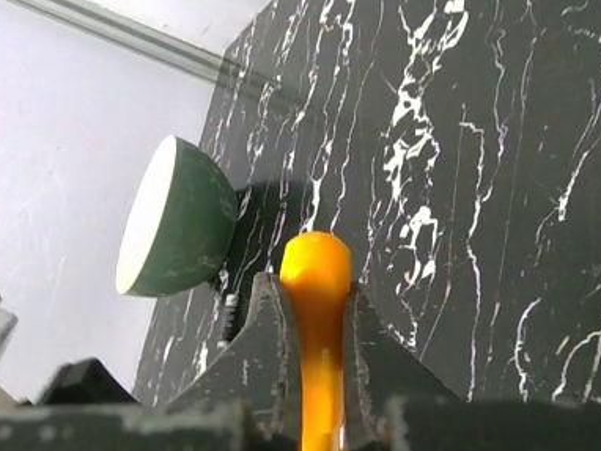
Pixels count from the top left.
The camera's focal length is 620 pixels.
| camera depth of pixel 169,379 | 62 centimeters |
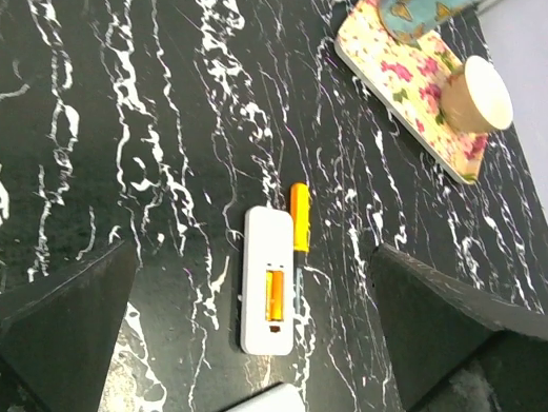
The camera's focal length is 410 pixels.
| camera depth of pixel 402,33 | 60 centimeters |
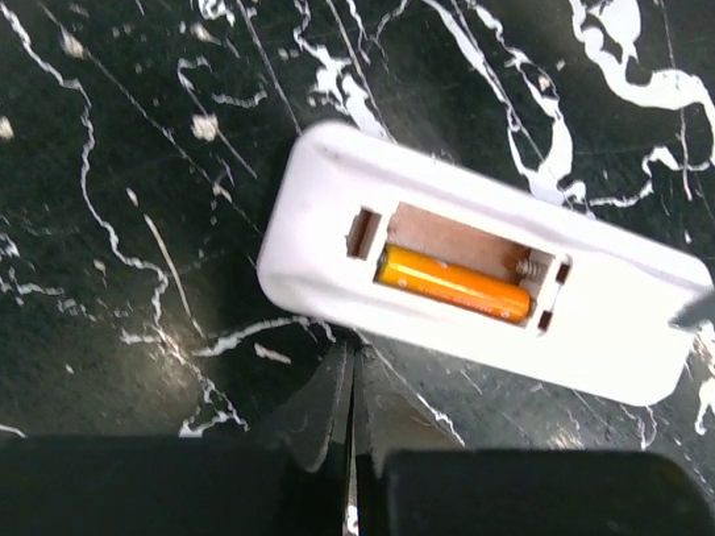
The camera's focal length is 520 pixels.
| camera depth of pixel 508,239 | 14 centimeters |
